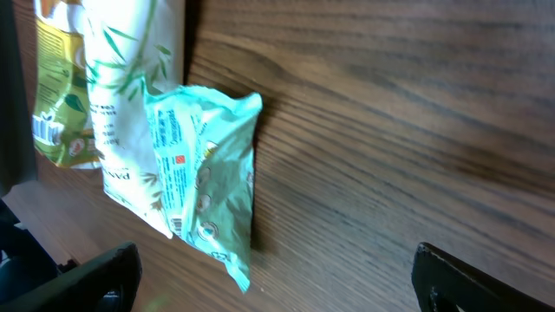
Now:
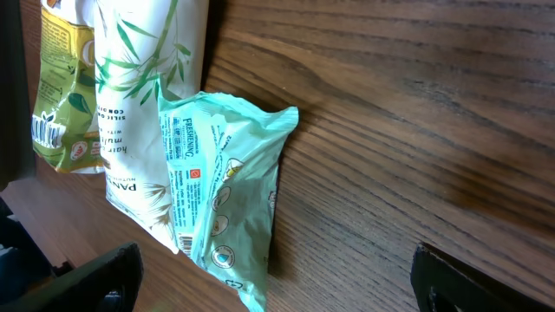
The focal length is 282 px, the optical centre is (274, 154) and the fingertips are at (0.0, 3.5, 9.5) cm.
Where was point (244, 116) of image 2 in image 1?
[218, 105]
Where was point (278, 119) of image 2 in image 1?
[244, 104]
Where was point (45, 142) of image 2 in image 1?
[46, 140]
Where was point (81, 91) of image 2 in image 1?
[76, 92]
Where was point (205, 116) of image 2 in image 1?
[184, 107]
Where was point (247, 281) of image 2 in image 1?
[230, 252]
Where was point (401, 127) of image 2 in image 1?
[352, 107]
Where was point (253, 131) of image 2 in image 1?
[225, 117]
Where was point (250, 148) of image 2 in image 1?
[223, 132]
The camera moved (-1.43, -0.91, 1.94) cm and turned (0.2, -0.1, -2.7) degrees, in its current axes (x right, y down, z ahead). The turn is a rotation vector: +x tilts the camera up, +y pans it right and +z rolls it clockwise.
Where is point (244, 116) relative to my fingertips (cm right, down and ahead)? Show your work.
Same point in image 1: (218, 105)
Lens distortion: small
Corrected for the turn = (218, 105) rotated by (-0.2, 0.1, 2.7) degrees = (221, 103)
Parallax in x = 221 - 244 = -23 px
Pixels from centre = 221 - 274 = -53 px
Depth = (focal length × move right - pixels from centre × move ahead) / parallax = (282 × (-1.43) - (-53) × 1.94) / (-23) = (-403.26 - (-102.82)) / (-23) = -300.44 / (-23) = 13.1 cm
Right of the camera = (x - centre x) × depth / focal length = (244 - 274) × 13.1 / 282 = -1.4 cm
Down from the camera = (y - centre y) × depth / focal length = (116 - 154) × 13.1 / 282 = -1.8 cm
From the fingertips = (right, down, depth) - fingertips = (-1.4, -1.8, 13.1) - (0.0, 3.5, 9.5) = (-1.4, -5.3, 3.6) cm
Between the fingers? no
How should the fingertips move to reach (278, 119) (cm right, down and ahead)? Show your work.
Same point in image 1: (244, 104)
Lens distortion: small
Corrected for the turn = (244, 104) rotated by (-0.2, 0.1, 2.7) degrees = (247, 104)
Parallax in x = 247 - 278 = -31 px
Pixels from centre = 247 - 274 = -27 px
Depth = (focal length × move right - pixels from centre × move ahead) / parallax = (282 × (-1.43) - (-27) × 1.94) / (-31) = (-403.26 - (-52.38)) / (-31) = -350.88 / (-31) = 11.3 cm
Right of the camera = (x - centre x) × depth / focal length = (278 - 274) × 11.3 / 282 = 0.2 cm
Down from the camera = (y - centre y) × depth / focal length = (119 - 154) × 11.3 / 282 = -1.4 cm
From the fingertips = (right, down, depth) - fingertips = (0.2, -1.4, 11.3) - (0.0, 3.5, 9.5) = (0.2, -4.9, 1.8) cm
Between the fingers? no
